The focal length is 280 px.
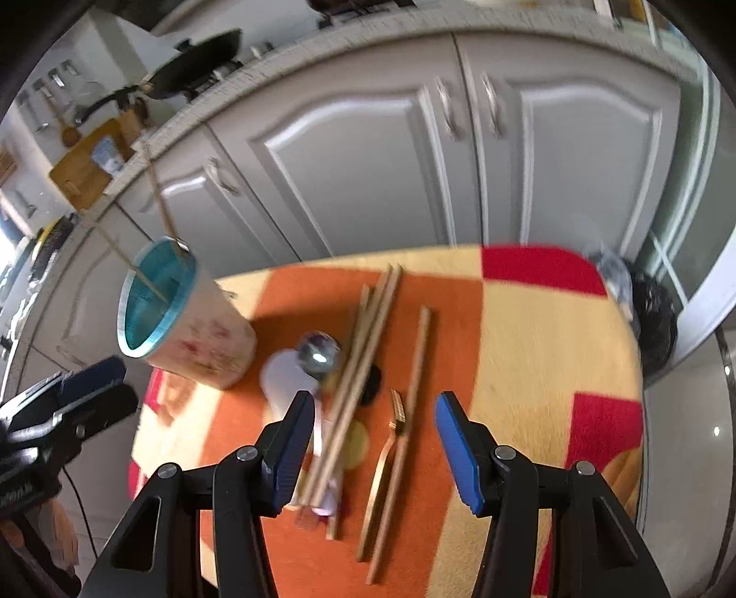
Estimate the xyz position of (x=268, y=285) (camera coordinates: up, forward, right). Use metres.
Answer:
(0.052, 0.346, -0.131)

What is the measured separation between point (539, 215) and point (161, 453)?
751mm

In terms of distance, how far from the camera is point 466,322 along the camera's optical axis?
0.775 feet

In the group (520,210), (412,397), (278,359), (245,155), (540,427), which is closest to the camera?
(540,427)

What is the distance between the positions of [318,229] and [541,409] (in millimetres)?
563

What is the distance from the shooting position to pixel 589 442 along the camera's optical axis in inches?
5.95

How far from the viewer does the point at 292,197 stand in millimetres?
523

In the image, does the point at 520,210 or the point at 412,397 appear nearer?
the point at 412,397

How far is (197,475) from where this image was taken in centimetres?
6.5

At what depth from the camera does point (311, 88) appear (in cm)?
31.5

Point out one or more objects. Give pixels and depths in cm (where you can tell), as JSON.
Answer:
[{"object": "metal spoon", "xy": [318, 354], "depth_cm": 24.6}, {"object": "black bag", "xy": [652, 322]}, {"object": "gold fork", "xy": [391, 441], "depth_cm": 20.4}, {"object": "teal-lined cup", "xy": [180, 313], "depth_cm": 19.3}]

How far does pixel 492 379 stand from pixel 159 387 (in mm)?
428

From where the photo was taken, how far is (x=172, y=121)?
12.57 inches

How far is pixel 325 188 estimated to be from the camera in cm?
49.9

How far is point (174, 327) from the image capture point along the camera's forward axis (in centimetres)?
19.1

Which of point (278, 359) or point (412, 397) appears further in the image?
point (278, 359)

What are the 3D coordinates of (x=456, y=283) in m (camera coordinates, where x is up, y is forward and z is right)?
(0.040, 0.259, 0.081)

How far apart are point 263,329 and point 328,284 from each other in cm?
9.1
